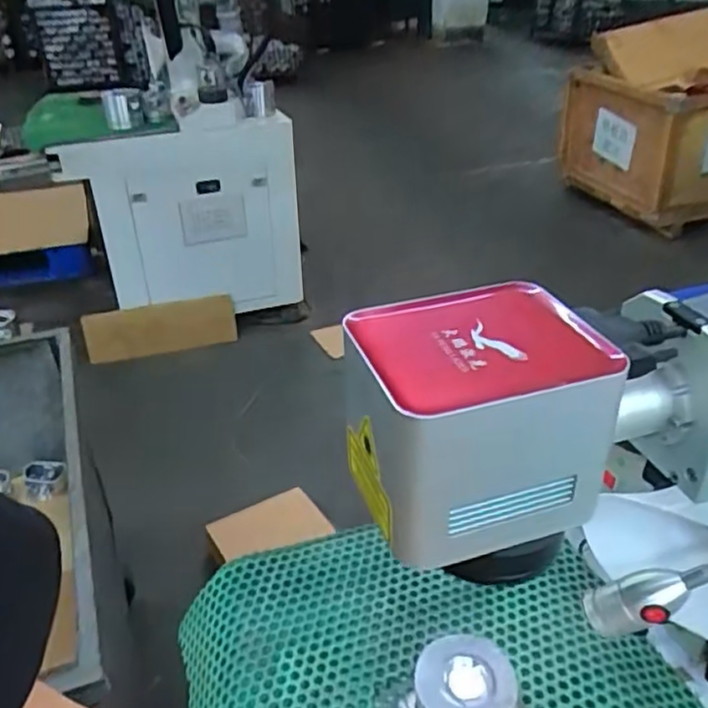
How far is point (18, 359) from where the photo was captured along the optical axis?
3.886 ft

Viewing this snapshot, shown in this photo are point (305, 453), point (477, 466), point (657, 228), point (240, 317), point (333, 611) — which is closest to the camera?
point (477, 466)

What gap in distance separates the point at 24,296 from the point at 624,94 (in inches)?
86.86

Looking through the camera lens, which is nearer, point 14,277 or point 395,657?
point 395,657

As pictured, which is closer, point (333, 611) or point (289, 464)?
point (333, 611)

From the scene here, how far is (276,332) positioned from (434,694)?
1.656m

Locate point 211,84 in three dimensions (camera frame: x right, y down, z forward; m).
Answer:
(-0.398, -0.751, 1.857)

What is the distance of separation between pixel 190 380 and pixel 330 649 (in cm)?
141.1

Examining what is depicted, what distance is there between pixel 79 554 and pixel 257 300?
1.356m

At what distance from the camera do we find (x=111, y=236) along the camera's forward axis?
2032mm

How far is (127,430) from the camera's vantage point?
1.848 metres

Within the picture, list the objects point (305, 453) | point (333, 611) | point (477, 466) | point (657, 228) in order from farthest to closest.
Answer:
point (657, 228), point (305, 453), point (333, 611), point (477, 466)

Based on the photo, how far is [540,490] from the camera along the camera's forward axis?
33.0 centimetres

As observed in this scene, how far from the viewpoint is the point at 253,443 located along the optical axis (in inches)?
69.68

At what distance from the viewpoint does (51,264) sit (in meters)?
2.373

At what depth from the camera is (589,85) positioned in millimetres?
2210

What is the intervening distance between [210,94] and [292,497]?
115.4 cm

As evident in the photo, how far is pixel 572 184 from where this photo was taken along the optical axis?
2532 millimetres

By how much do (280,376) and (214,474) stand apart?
1.039 ft

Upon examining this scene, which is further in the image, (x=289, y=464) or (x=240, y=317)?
(x=240, y=317)

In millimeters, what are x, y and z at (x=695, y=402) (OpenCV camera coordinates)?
(195, 27, 380)

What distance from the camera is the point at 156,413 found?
185.1 centimetres

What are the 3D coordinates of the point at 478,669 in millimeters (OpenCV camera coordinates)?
(92, 235, 495)
